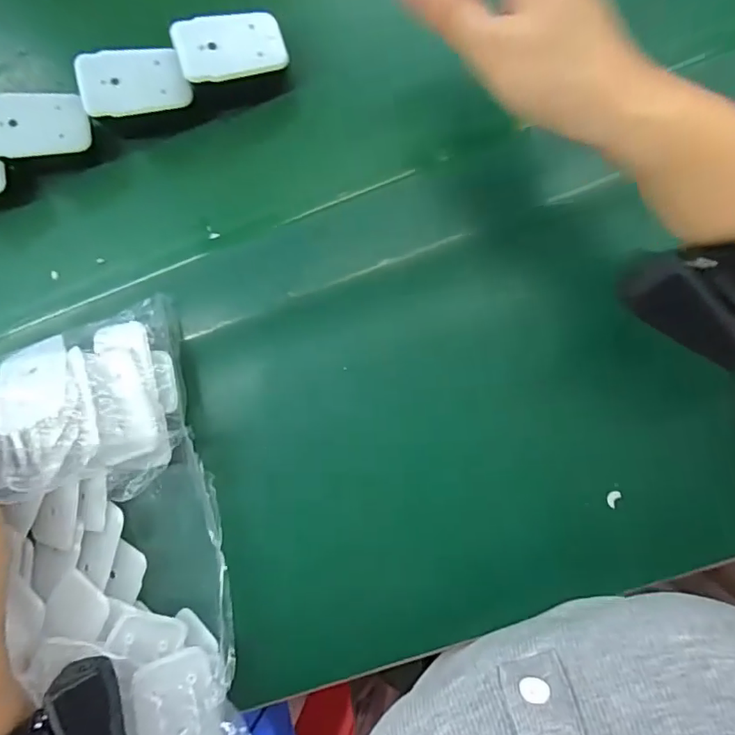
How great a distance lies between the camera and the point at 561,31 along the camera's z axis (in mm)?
206

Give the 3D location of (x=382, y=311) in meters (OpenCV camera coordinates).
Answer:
(0.011, -0.041, 0.373)

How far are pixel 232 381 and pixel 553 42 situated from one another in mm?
255

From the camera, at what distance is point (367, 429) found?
36.4 cm

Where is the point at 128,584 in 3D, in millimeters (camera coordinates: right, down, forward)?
(-157, 142, 332)

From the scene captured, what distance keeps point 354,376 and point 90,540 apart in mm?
207

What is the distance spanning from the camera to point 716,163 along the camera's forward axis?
208 mm

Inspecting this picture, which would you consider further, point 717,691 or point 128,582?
point 128,582

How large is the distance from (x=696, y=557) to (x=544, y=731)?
0.605ft

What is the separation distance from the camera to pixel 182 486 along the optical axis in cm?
33.3

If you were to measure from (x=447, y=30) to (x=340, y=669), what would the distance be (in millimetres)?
365

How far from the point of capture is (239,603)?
329mm

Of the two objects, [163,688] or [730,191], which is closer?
[730,191]

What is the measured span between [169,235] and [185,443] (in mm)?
170

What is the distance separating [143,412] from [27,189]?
0.190 m

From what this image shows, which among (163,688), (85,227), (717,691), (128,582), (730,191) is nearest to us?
(717,691)

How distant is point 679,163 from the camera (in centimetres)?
21.3

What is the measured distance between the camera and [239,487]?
33.6cm

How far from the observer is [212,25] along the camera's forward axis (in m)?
0.320

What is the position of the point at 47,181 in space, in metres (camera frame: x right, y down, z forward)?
(-0.228, -0.133, 0.360)

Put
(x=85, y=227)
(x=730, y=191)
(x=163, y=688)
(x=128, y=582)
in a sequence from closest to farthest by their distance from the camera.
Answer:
1. (x=730, y=191)
2. (x=163, y=688)
3. (x=128, y=582)
4. (x=85, y=227)

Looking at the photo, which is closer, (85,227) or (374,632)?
(374,632)

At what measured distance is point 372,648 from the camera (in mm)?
330
